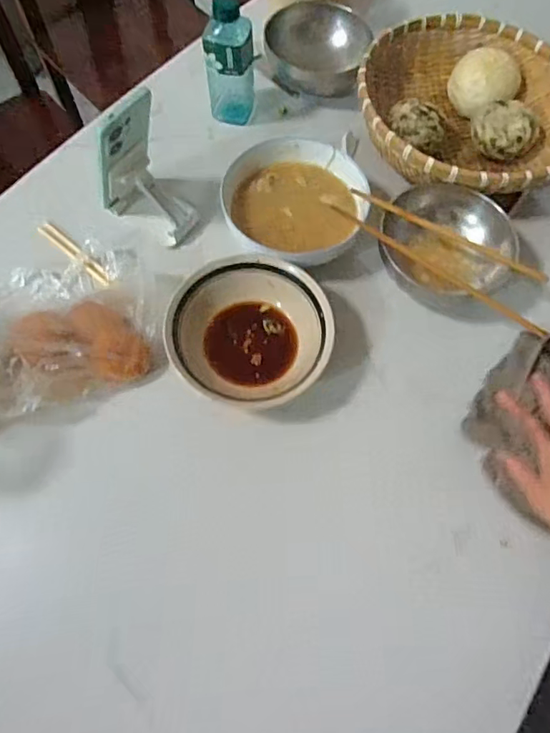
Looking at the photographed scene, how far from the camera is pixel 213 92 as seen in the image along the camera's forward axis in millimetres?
688

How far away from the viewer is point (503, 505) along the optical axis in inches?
20.40

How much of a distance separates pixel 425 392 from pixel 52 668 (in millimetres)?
434

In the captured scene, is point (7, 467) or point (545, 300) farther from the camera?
point (545, 300)

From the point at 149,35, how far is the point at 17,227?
1.223m

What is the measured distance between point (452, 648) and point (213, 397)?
12.75 inches

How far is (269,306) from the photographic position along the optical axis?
593mm

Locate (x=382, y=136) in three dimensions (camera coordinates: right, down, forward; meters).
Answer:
(0.131, -0.280, 0.605)

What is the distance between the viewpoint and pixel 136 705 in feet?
1.585

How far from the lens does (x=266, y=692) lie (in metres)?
0.499

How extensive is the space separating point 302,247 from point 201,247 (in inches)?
5.03

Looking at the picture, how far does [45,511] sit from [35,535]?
0.023 m

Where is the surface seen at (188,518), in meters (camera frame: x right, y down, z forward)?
(-0.085, 0.149, 0.539)

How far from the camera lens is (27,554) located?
0.517 meters

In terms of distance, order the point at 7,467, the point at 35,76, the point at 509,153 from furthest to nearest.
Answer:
the point at 35,76
the point at 509,153
the point at 7,467

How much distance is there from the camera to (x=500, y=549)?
51.2cm

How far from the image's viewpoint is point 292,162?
0.640 metres

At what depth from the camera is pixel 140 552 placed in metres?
0.524

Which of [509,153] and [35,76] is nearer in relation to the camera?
[509,153]

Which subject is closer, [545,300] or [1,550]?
[1,550]

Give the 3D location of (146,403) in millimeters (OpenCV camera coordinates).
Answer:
(-134, 36, 555)

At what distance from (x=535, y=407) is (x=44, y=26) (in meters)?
1.394

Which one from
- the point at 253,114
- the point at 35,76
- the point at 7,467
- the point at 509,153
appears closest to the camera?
the point at 7,467
